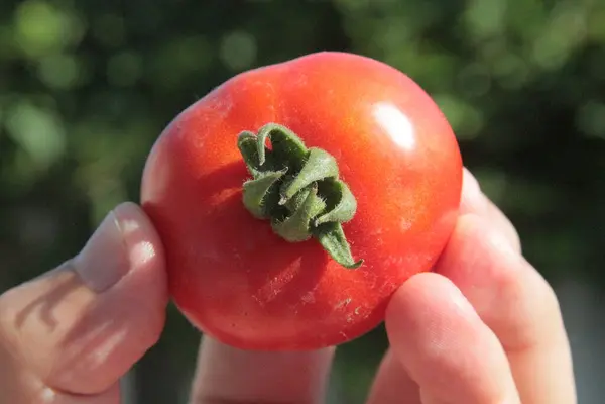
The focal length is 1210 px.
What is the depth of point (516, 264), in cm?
28.1
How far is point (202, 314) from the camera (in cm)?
24.4
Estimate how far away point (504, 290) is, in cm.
28.1
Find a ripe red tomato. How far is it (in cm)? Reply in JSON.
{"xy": [256, 249], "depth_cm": 23.6}
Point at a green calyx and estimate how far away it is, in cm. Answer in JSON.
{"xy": [297, 190], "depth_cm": 22.7}
